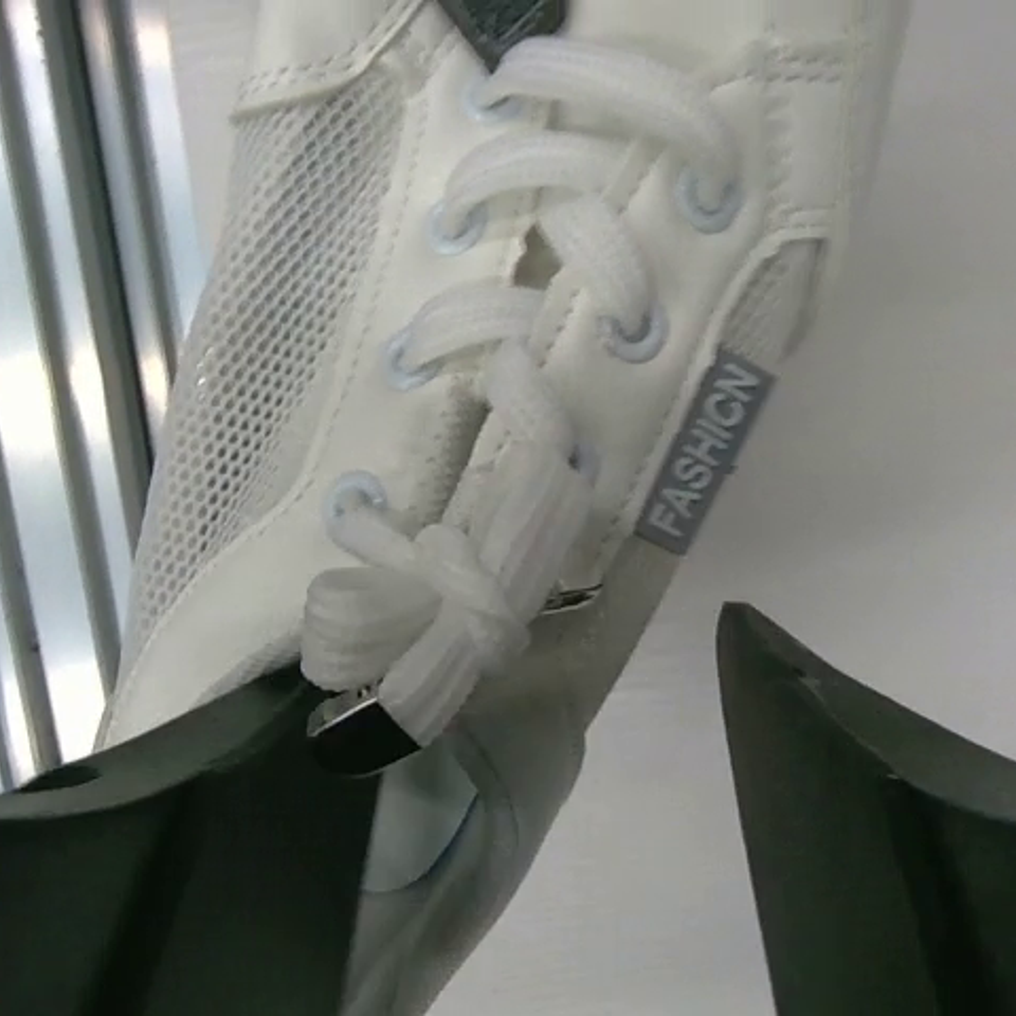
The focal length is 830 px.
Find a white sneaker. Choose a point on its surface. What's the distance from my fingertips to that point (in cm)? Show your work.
Where the fingertips would meet: pixel (556, 627), depth ≈ 14.9 cm
White sneaker: pixel (509, 301), depth ≈ 10.3 cm
Forward = object depth − fingertip depth = 10.3 − 14.9 = -4.6 cm
Right of the fingertips ≈ -0.5 cm
Down from the fingertips ≈ -4.7 cm
Total distance = √(forward² + right² + down²) = √((-4.6)² + (-0.5)² + (-4.7)²) = 6.6 cm
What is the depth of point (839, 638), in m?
0.300
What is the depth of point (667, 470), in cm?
10.7
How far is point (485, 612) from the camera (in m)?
0.095
